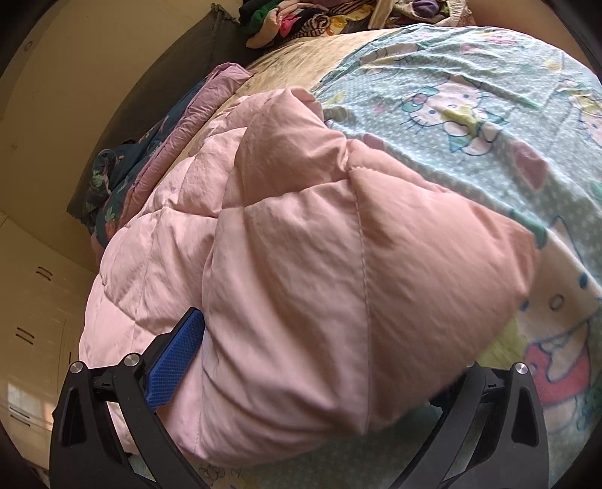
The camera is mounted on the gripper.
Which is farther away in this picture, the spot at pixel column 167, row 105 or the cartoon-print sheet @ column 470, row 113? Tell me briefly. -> The more distant is the spot at pixel column 167, row 105.
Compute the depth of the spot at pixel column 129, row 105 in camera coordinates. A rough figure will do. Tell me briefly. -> That's 1154 mm.
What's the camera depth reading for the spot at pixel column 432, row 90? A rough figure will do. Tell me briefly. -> Roughly 160 mm.
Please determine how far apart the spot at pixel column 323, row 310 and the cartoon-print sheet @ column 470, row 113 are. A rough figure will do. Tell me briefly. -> Around 186 mm, point to point.
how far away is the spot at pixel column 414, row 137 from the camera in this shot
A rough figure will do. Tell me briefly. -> Estimated at 150 mm.
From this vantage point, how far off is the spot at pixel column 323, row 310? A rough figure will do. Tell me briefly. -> Somewhere near 54 mm.
